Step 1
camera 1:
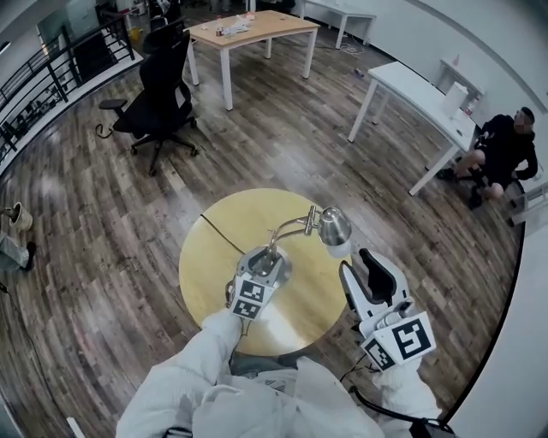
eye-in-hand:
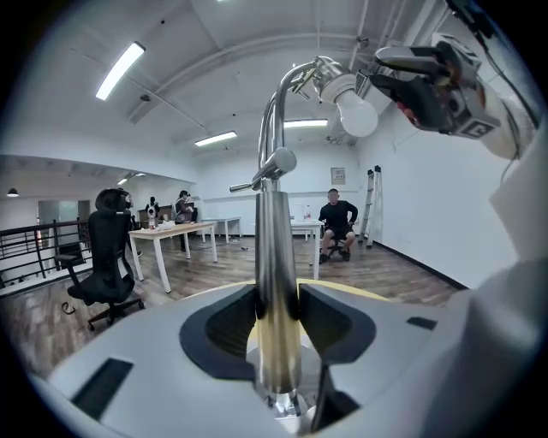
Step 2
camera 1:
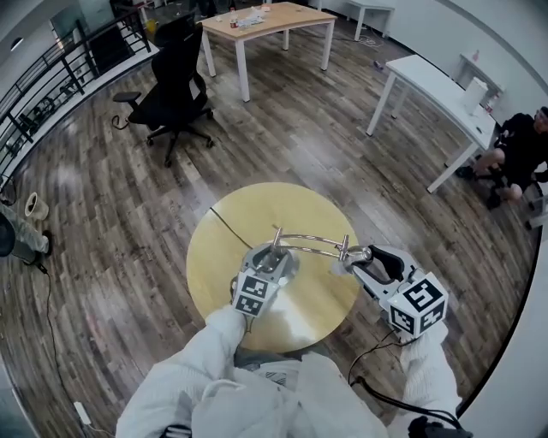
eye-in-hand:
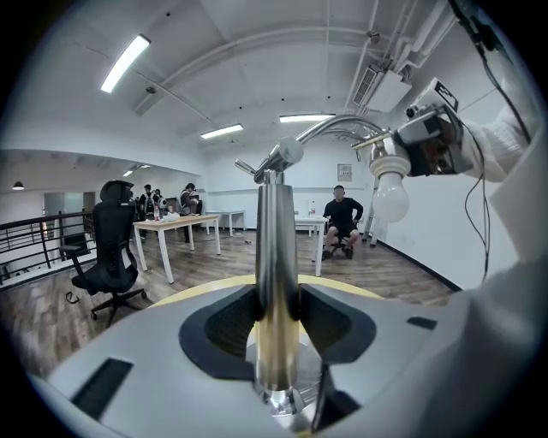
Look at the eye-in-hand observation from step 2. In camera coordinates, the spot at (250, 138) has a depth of 3.80 meters.
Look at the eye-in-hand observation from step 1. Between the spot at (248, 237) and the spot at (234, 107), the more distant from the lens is the spot at (248, 237).
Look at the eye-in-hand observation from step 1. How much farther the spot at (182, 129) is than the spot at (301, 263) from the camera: 0.57 meters.
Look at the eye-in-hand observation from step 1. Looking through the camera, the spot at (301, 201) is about 3.91 meters away.
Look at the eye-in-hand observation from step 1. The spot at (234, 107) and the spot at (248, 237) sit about 3.73 meters from each other.
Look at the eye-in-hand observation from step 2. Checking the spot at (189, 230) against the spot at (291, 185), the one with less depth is the spot at (189, 230).
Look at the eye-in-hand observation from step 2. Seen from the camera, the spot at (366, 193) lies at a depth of 3.31 meters.
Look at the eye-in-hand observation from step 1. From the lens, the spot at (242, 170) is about 4.08 meters away.
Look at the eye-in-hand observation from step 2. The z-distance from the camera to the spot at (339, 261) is 1.97 meters.
